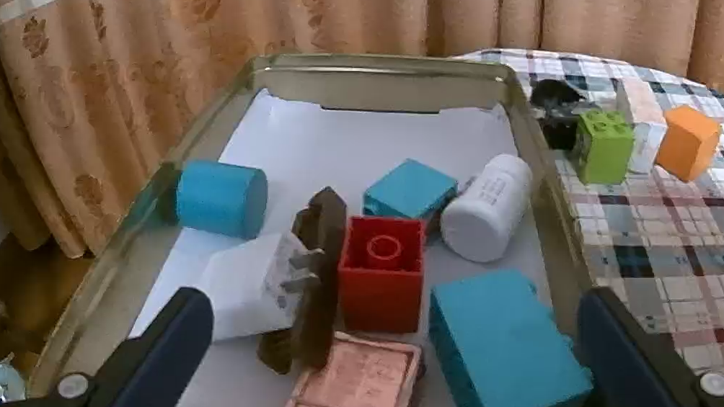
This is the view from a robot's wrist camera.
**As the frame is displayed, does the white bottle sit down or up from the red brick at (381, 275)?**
up

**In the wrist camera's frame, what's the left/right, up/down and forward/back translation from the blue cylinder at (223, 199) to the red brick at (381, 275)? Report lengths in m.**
0.079 metres right; 0.023 metres down; 0.048 metres back

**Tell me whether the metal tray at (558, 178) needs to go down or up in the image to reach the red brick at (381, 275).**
down

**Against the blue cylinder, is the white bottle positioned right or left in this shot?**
right

